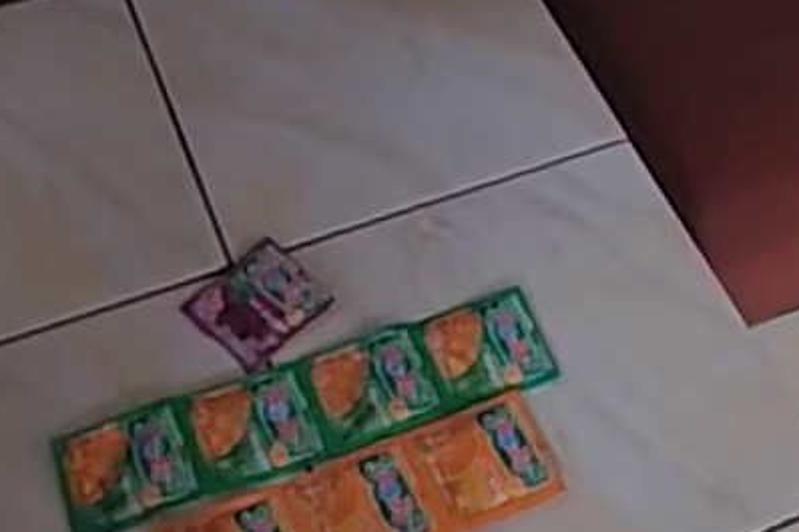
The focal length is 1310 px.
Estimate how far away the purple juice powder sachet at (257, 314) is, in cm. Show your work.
Opposite edges: (214, 343), (302, 264)
Real size: about 7.6 cm
Size in the image = sqrt((302 - 214)^2 + (343 - 264)^2) = 118 px
Depth = focal length * real size / size in the image = 1310 * 7.6 / 118 = 84.4 cm
